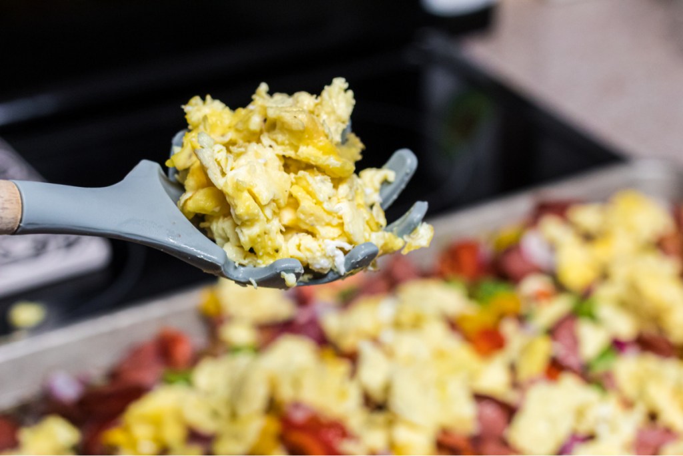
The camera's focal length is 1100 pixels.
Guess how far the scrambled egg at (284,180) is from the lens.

0.328 meters

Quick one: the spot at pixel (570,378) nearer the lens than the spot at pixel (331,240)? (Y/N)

N

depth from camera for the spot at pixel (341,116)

0.339 meters

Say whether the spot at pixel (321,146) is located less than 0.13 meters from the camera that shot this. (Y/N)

N

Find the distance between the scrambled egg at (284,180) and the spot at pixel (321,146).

0.015 meters

